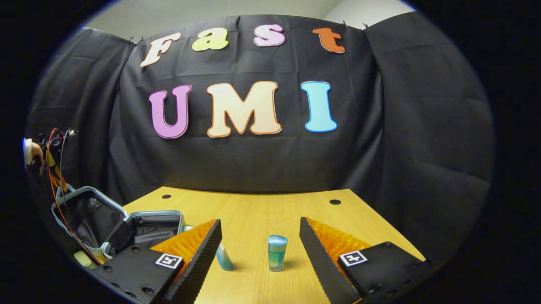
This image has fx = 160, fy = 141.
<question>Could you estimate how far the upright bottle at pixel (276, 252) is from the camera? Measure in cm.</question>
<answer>26.0 cm</answer>
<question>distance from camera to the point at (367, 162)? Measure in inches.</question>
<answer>31.0 in</answer>
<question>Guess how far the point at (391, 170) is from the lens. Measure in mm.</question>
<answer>717 mm</answer>
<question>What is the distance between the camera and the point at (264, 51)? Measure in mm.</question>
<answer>714 mm</answer>
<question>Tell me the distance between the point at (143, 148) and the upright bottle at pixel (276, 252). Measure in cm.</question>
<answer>97.1 cm</answer>
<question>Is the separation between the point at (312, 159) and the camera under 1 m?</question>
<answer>Yes</answer>
